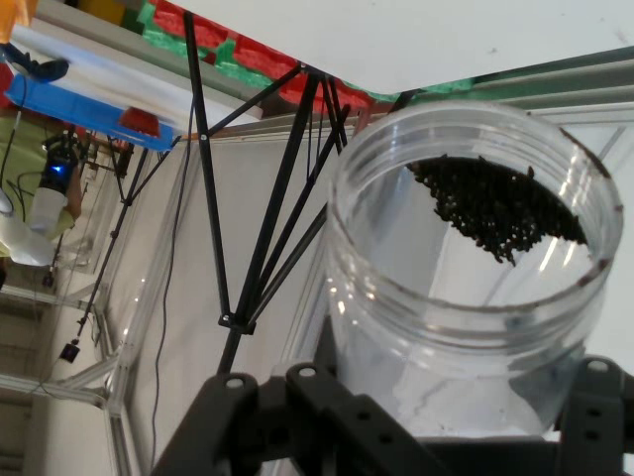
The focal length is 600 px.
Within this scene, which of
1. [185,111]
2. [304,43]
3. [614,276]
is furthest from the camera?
[185,111]

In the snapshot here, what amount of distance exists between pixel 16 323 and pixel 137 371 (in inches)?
76.65

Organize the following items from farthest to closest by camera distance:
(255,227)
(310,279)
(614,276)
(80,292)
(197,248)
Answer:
1. (80,292)
2. (197,248)
3. (255,227)
4. (310,279)
5. (614,276)

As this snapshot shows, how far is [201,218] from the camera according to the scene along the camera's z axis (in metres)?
2.515

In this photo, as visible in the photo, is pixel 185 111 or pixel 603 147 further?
pixel 185 111

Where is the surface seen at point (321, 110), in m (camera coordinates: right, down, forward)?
(0.010, -0.275, 1.282)

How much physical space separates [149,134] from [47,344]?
3009 mm

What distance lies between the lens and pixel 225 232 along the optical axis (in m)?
2.083

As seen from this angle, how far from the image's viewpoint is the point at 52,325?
171.51 inches

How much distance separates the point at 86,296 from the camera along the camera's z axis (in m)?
4.011

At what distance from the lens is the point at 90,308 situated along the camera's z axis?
377.0cm

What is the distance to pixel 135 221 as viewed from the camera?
3.703 meters

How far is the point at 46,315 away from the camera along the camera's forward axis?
4355 mm

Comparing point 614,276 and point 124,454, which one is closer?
point 614,276

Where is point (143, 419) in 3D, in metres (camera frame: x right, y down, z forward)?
(-0.713, 0.745, 2.483)

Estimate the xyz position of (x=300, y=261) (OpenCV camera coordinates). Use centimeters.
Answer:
(-3.6, 5.0, 132.4)

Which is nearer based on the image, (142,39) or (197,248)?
(142,39)

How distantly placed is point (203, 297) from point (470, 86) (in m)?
1.533

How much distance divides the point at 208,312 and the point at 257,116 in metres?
0.956

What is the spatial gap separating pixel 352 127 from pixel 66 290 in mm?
3606

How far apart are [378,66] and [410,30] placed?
145 millimetres

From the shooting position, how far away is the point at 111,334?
3484 mm

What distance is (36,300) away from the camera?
4.278m
